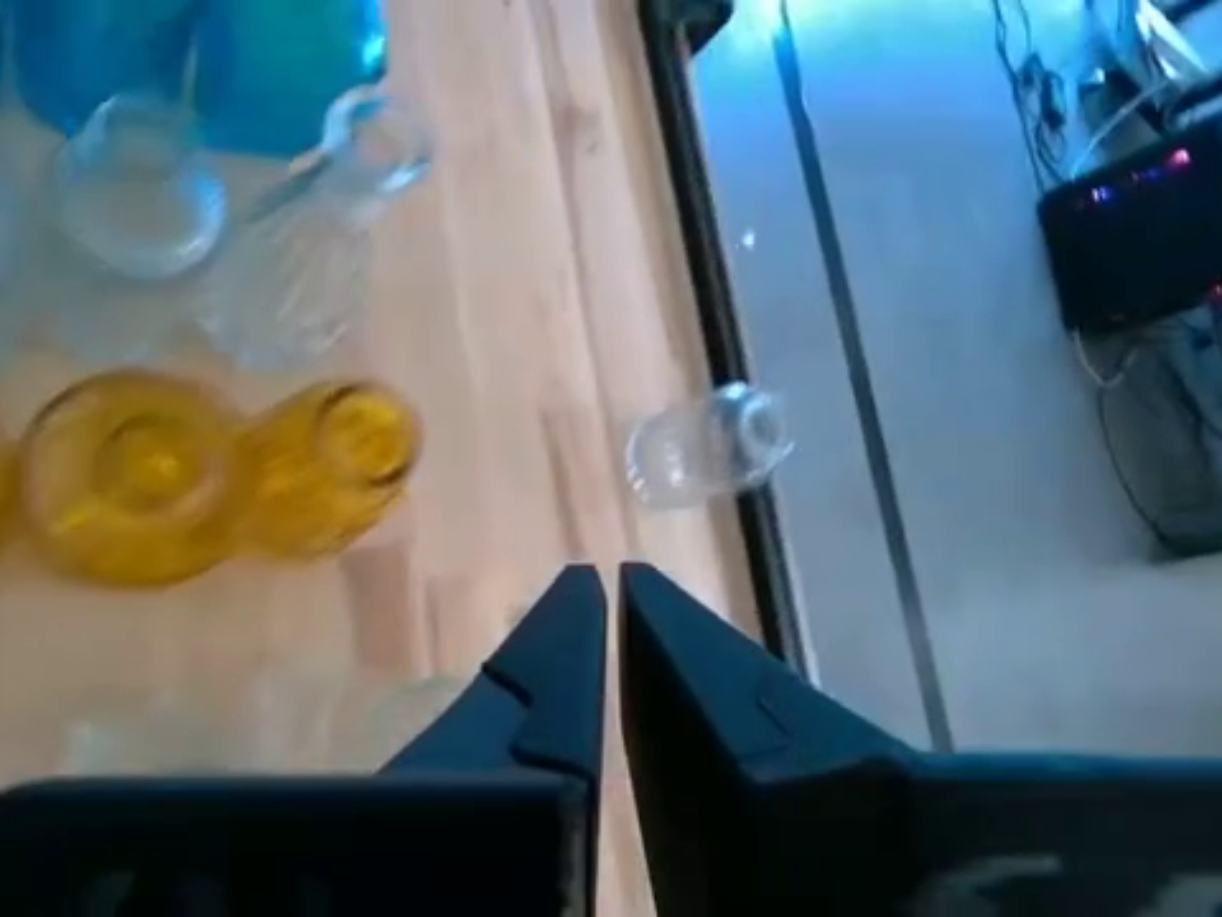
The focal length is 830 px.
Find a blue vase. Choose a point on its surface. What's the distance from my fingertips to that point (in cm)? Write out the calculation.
Where the fingertips would meet: pixel (610, 600), depth ≈ 10.9 cm
Blue vase: pixel (286, 49), depth ≈ 31.4 cm
Forward = object depth - fingertip depth = 31.4 - 10.9 = 20.5 cm
Right of the fingertips ≈ -10.4 cm
Down from the fingertips ≈ -17.5 cm
Distance = √(forward² + right² + down²) = √(20.5² + (-10.4)² + (-17.5)²) = 28.9 cm
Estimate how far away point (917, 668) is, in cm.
192.9
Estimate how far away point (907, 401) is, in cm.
213.7
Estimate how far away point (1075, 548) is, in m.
2.38
